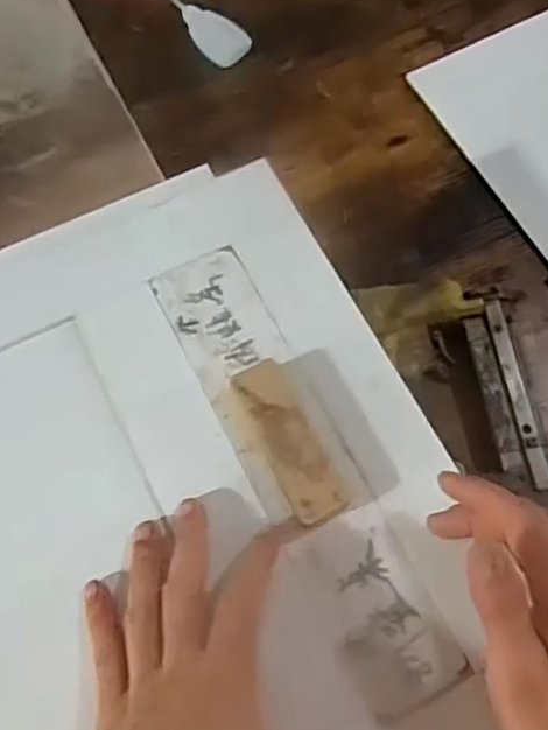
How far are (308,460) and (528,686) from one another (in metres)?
0.151

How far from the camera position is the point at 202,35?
70.4 centimetres

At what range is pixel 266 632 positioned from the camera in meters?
0.393

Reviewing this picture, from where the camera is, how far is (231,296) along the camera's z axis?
0.464 meters

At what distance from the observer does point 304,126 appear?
683mm

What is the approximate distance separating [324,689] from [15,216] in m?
0.470

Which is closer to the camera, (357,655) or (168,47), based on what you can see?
(357,655)

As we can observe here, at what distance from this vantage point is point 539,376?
0.597m

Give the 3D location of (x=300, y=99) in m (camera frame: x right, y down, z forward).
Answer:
(0.025, -0.247, 0.690)

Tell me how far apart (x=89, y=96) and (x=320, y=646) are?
0.538m

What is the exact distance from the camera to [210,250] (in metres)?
0.484

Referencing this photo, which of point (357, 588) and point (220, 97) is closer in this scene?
point (357, 588)

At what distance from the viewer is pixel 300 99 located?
0.690 m

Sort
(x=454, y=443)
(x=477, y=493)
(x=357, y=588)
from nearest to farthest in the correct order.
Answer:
(x=477, y=493) < (x=357, y=588) < (x=454, y=443)

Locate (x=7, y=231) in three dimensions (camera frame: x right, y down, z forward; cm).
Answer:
(-22.8, -11.4, 64.3)

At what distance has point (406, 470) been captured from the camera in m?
0.416

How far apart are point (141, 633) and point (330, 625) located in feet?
0.320

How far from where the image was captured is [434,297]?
0.593m

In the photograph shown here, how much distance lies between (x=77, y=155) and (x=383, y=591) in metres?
0.476

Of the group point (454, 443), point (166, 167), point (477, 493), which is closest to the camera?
point (477, 493)

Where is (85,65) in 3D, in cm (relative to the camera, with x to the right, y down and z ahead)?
(-17.8, -28.2, 70.3)

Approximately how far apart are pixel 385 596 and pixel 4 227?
0.452 meters
